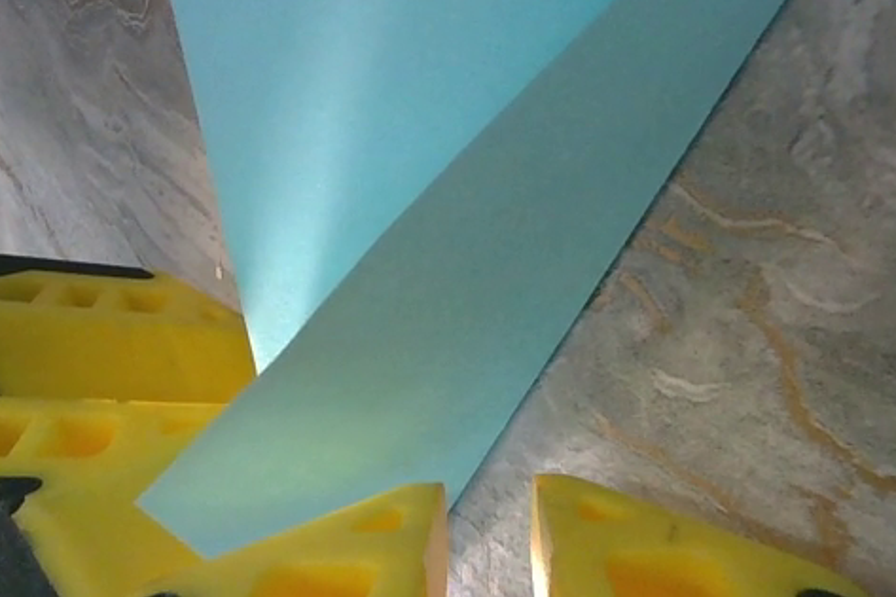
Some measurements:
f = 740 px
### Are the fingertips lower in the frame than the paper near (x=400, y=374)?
yes

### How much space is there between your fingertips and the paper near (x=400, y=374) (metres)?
0.022

